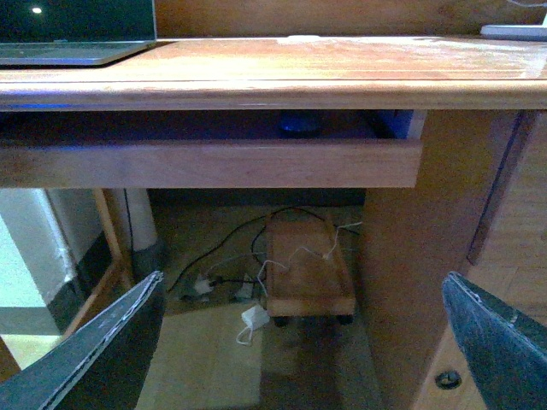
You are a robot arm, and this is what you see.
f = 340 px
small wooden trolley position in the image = (308,274)
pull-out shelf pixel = (214,162)
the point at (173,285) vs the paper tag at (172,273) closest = paper tag not found
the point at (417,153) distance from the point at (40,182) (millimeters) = 391
